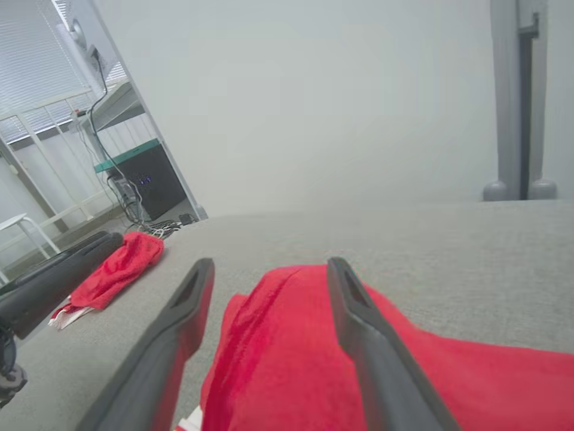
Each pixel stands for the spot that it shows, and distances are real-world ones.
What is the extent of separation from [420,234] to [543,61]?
40.4cm

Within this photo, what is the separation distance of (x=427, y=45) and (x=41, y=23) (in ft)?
11.665

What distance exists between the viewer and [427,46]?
545 millimetres

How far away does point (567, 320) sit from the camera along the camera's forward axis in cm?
16.6

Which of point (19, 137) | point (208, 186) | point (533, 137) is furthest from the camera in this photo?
point (19, 137)

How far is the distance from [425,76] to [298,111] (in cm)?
28.4

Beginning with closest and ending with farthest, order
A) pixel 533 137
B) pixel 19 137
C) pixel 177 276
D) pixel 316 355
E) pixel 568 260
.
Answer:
pixel 316 355 → pixel 568 260 → pixel 177 276 → pixel 533 137 → pixel 19 137

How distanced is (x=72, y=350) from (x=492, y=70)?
29.01 inches

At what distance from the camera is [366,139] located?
0.689m

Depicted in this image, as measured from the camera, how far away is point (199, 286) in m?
0.088

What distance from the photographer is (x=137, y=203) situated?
81.57 inches

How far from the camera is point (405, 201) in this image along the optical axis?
2.338 ft

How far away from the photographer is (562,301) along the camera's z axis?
178mm

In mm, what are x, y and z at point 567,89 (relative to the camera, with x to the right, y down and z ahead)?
(424, -191, 473)

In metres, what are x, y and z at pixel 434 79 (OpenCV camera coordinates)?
(0.263, -0.243, 0.564)

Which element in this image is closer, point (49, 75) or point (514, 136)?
point (514, 136)

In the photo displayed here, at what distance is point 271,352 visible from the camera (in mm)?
150

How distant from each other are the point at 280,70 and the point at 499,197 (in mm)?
535

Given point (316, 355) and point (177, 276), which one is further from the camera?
point (177, 276)

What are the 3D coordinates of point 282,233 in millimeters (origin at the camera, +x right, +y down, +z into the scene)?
(-8, 25, 399)

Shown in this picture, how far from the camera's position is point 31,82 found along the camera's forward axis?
257.7 cm

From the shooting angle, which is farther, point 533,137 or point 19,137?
point 19,137

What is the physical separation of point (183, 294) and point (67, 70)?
12.178ft
